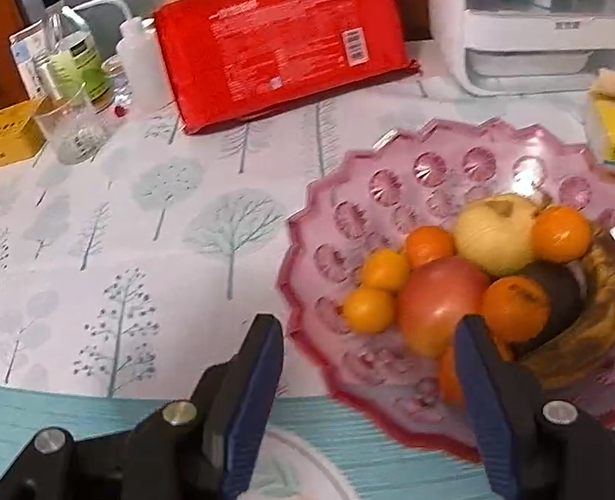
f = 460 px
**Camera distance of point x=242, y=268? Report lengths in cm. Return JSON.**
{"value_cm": 38.8}

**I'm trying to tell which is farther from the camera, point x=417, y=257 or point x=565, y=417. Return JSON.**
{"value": "point x=417, y=257"}

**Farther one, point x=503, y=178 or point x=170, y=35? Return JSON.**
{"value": "point x=170, y=35"}

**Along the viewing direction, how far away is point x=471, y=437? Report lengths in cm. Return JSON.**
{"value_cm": 20.8}

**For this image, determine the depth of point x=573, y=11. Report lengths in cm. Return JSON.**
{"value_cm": 37.8}

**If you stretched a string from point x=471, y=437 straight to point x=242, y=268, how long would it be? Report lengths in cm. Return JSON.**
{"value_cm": 24.0}

